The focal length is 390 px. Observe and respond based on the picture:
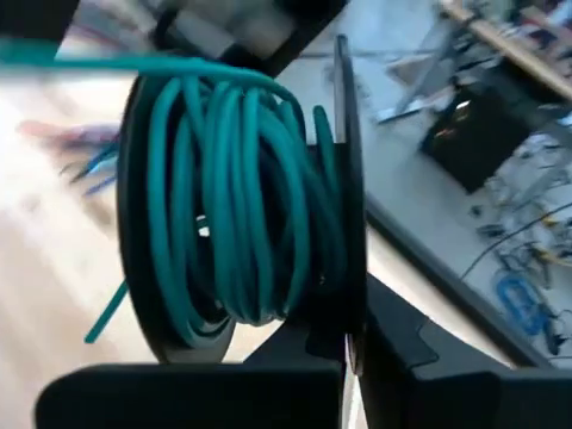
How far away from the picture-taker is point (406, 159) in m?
2.255

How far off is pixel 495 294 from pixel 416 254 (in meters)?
1.565

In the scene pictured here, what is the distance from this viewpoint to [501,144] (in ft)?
6.912

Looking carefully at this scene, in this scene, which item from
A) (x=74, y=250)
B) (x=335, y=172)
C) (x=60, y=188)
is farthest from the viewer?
(x=60, y=188)

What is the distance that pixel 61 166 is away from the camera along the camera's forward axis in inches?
12.44

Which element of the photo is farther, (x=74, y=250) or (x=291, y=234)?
(x=74, y=250)

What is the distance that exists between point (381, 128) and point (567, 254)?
1360 millimetres

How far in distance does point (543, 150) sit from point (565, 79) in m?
0.632

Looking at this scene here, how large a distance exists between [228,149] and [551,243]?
8.985 ft

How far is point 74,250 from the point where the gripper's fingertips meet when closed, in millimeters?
233

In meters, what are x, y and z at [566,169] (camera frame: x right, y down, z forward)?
(1.650, -0.264, 2.149)

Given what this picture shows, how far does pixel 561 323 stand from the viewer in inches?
68.84

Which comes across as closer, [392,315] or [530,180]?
[392,315]

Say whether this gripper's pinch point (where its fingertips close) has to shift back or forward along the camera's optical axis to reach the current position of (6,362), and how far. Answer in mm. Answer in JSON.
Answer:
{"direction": "forward", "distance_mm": 109}

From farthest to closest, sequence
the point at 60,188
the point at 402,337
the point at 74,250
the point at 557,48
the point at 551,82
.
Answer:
the point at 557,48, the point at 551,82, the point at 60,188, the point at 74,250, the point at 402,337

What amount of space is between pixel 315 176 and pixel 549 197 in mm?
3015

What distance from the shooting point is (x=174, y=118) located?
0.087m

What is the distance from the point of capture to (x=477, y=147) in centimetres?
219.0

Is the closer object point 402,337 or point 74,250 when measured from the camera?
point 402,337

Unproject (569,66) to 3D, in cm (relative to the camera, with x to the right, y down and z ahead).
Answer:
(149.0, -78.2, 192.4)

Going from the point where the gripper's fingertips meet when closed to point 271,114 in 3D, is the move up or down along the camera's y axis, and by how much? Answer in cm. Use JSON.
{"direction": "up", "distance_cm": 4.2}

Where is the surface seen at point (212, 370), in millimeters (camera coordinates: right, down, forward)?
(-7, 14, 36)

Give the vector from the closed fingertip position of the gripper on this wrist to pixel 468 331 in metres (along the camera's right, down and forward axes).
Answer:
(0.165, 0.098, 0.264)

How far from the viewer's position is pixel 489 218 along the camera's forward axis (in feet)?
7.106

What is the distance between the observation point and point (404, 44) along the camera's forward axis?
3477 mm

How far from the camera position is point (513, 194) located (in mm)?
2369

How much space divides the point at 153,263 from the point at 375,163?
2.077 m
